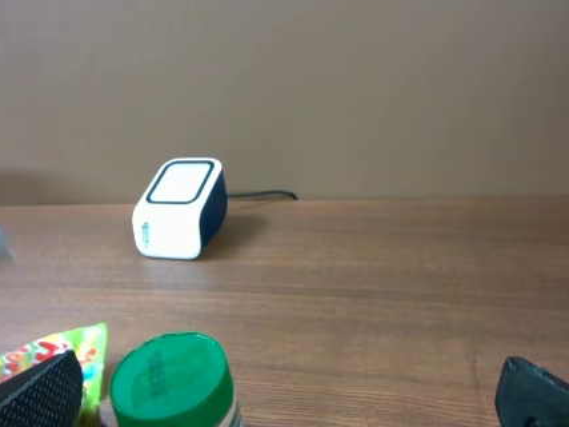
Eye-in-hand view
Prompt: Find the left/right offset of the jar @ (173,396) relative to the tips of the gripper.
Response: About 60mm to the left.

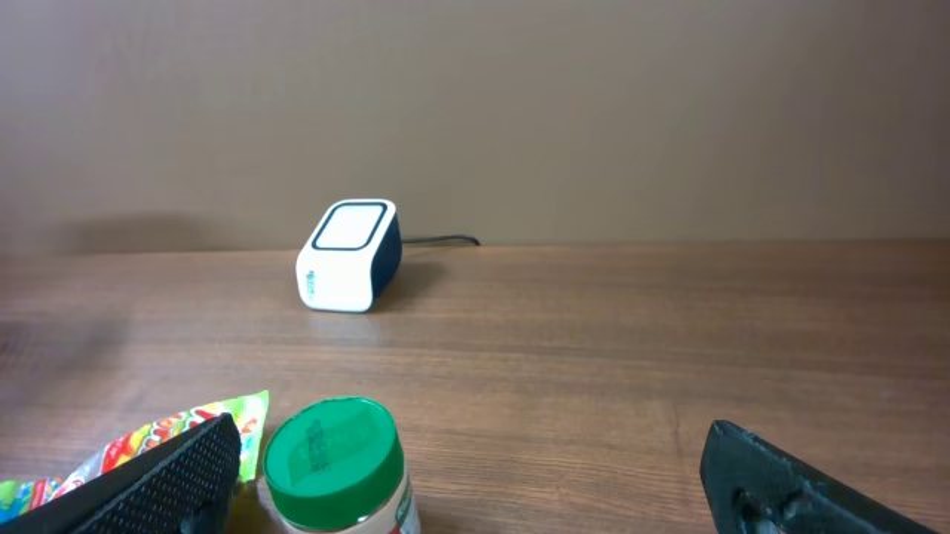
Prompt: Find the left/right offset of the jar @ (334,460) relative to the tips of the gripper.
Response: About 64mm to the left.

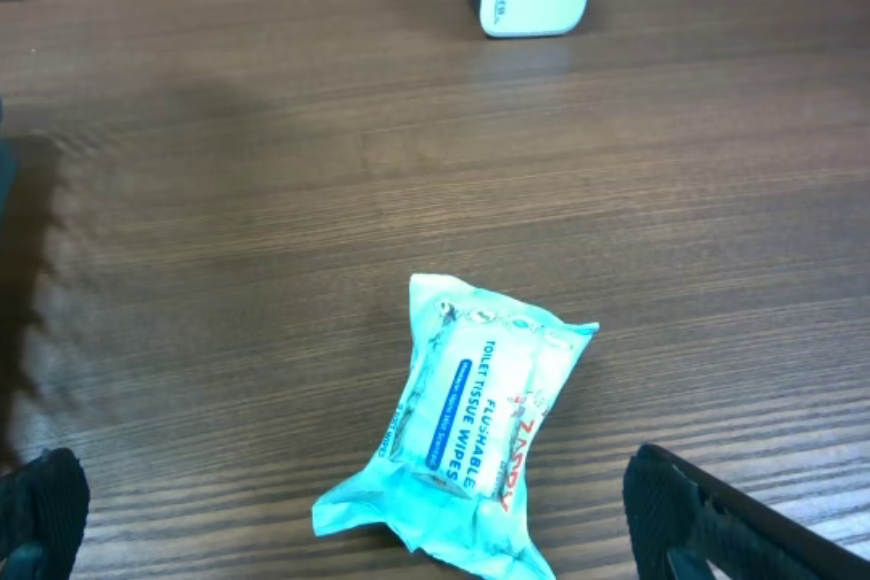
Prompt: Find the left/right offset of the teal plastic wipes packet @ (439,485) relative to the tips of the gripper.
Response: About 27mm to the right.

